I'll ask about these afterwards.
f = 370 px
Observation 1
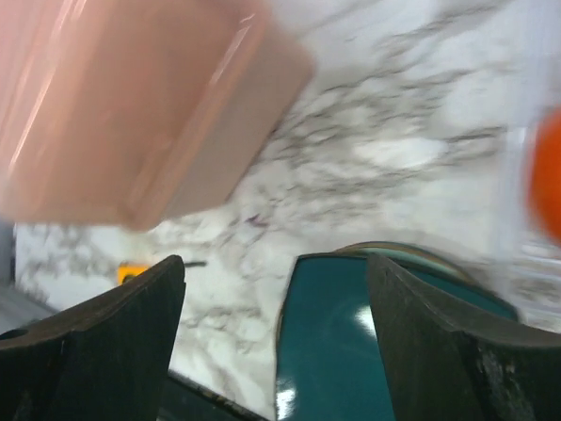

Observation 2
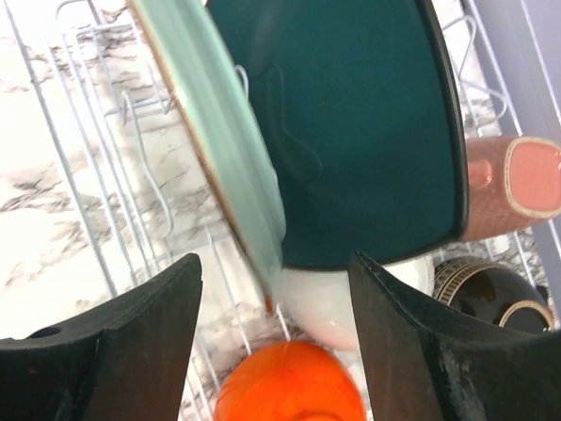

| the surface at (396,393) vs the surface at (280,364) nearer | The surface at (396,393). |
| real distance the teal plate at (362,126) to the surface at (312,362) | 167 mm. |
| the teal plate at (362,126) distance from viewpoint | 155 mm. |
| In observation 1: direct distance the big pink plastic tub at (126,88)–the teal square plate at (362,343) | 250 mm. |
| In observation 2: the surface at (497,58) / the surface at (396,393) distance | 417 mm. |
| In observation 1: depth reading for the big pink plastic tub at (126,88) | 218 mm. |
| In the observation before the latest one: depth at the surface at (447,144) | 287 mm. |
